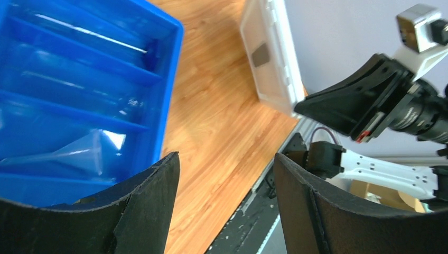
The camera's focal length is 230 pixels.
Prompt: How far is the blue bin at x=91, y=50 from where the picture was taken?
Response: 295 millimetres

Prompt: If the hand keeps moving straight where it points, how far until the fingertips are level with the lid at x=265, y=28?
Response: 239 millimetres

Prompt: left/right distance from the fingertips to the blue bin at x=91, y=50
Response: Left 178 millimetres

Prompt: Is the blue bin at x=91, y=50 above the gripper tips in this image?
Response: Yes

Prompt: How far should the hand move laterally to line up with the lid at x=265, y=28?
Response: Right 54 millimetres

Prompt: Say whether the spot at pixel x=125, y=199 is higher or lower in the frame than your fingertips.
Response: Lower

